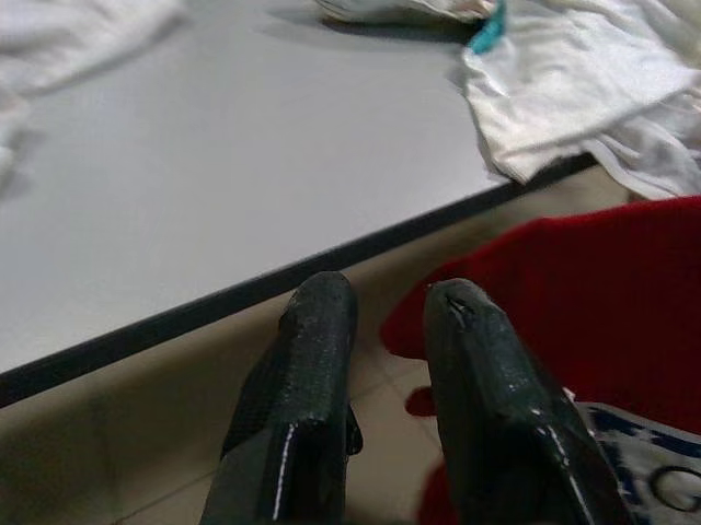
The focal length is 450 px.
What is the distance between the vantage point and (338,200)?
0.229m

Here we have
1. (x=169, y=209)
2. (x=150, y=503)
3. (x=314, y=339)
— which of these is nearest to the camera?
(x=314, y=339)

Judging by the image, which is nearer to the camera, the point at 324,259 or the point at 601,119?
the point at 324,259

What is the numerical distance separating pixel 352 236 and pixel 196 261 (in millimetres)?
71

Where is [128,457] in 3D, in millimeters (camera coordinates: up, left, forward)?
(-355, 423, 825)

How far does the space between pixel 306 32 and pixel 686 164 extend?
0.326m

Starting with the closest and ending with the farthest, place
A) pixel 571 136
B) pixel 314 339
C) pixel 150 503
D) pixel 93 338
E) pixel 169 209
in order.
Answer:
pixel 314 339 < pixel 93 338 < pixel 169 209 < pixel 571 136 < pixel 150 503

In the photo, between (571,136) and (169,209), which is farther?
(571,136)

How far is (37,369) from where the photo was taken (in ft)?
0.521

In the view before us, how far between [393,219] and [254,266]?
0.242 feet

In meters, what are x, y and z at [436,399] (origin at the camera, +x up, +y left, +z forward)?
(-0.025, -0.016, 0.085)

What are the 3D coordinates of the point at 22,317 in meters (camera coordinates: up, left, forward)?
(-0.019, 0.127, 0.168)

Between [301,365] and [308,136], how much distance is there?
22.9 centimetres

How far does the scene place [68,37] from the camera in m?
0.328

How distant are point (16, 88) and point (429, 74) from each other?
0.938 ft

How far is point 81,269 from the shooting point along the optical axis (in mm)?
185

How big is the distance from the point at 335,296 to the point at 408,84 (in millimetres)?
295

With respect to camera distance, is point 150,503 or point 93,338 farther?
point 150,503

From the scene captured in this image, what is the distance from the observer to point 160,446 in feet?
2.725

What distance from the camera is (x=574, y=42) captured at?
0.335 m

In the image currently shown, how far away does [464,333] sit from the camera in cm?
7.2

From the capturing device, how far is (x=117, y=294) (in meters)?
0.178

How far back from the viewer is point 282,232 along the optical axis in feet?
0.684
